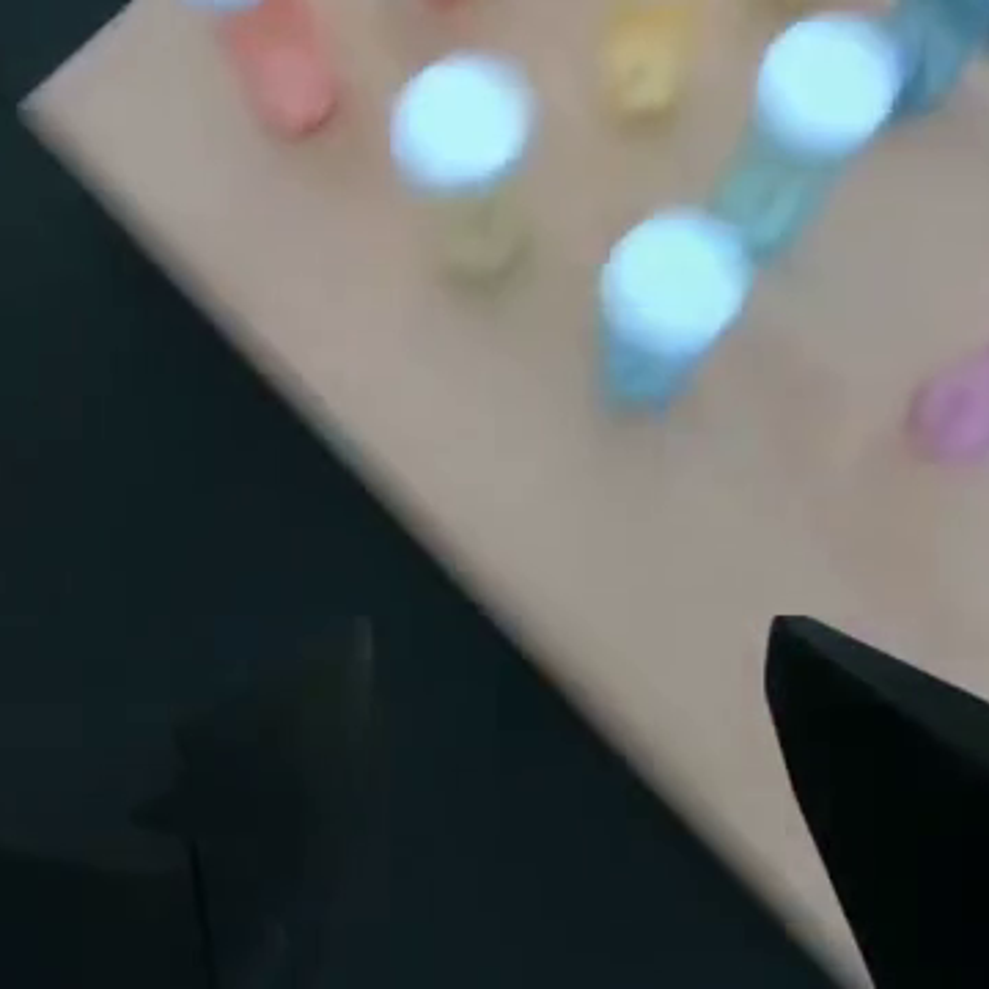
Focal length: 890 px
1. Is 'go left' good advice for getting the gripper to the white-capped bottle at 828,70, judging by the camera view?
No.
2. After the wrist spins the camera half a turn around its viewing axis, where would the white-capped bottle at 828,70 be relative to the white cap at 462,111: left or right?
Left.
